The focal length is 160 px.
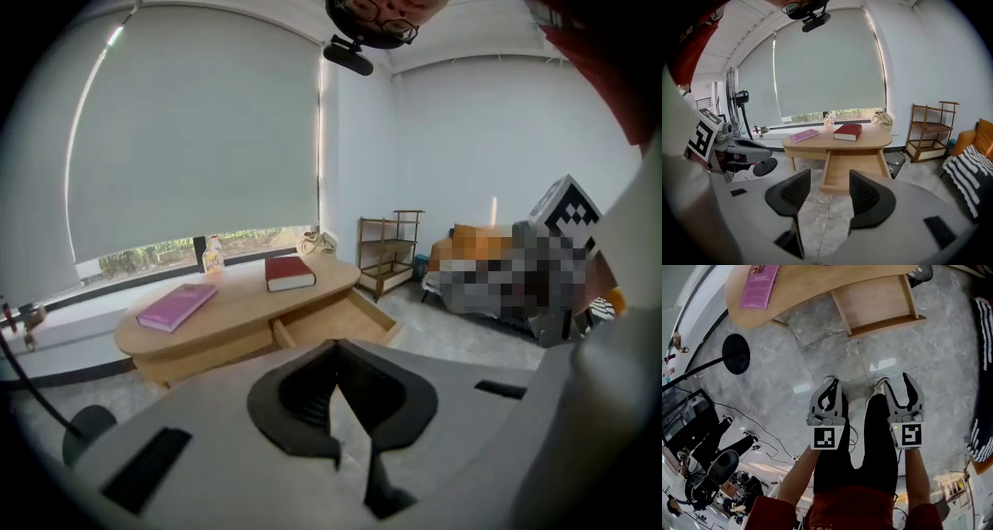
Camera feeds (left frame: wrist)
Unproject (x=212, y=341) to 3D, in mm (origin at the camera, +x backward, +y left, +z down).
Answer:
(-309, 294, 196)

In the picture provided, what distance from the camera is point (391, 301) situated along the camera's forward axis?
1265 mm

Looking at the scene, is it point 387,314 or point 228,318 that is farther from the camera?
point 387,314

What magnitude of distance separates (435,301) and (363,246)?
838 millimetres

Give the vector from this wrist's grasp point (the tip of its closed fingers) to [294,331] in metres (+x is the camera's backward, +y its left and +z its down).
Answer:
(-0.361, 0.126, 0.170)

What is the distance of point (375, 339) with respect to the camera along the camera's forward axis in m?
0.49

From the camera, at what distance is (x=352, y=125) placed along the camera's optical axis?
1.05 meters

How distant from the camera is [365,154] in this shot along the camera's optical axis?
4.046 feet

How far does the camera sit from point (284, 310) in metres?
0.41

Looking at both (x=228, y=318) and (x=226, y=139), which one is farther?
(x=226, y=139)

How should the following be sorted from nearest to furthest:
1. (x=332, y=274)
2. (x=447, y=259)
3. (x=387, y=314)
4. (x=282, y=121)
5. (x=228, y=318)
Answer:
(x=228, y=318), (x=387, y=314), (x=332, y=274), (x=282, y=121), (x=447, y=259)

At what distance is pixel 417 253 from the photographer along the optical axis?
67.96 inches

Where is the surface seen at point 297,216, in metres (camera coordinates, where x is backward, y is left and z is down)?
(-1.158, 0.258, -0.360)

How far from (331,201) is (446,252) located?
3.266 feet

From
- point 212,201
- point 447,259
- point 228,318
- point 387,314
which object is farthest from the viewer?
point 447,259

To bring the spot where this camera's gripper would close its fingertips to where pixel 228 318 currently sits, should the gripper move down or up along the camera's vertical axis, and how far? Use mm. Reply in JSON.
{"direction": "down", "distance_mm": 87}

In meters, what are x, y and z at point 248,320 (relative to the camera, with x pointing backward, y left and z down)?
(-0.343, 0.204, 0.142)

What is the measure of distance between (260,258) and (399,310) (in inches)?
44.54

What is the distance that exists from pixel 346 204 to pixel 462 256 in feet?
3.78

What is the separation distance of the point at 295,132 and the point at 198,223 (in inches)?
36.55

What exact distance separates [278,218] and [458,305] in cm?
152.2

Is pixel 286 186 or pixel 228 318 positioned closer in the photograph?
pixel 228 318

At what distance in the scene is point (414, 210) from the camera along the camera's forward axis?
1.53 metres

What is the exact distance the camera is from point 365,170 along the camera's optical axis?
1.27m

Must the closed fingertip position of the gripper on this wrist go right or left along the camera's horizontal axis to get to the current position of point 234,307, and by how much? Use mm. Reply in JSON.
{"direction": "left", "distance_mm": 275}

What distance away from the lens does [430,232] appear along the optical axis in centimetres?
157.7

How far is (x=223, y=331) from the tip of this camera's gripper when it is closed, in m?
0.34
